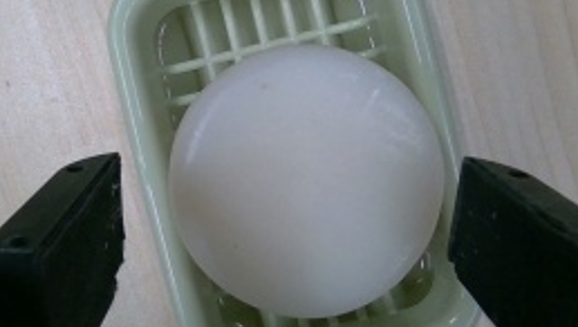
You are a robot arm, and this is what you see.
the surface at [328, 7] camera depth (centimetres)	14.7
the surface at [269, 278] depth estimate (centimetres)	11.4
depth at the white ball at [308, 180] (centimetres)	11.2
